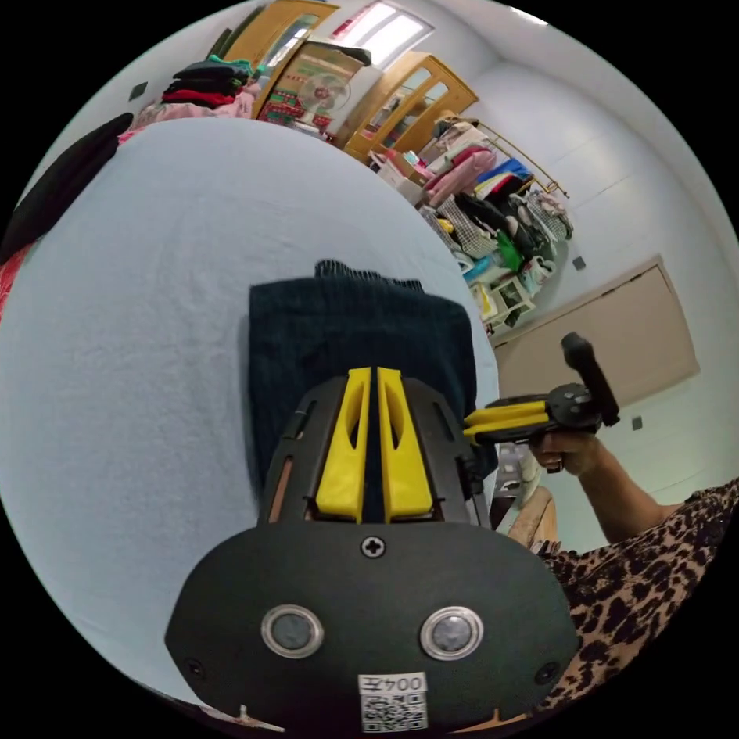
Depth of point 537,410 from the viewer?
0.22 metres
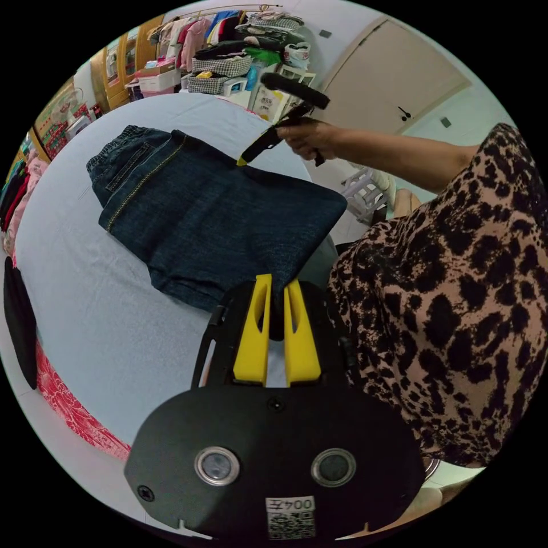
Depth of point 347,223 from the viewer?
1.53 metres
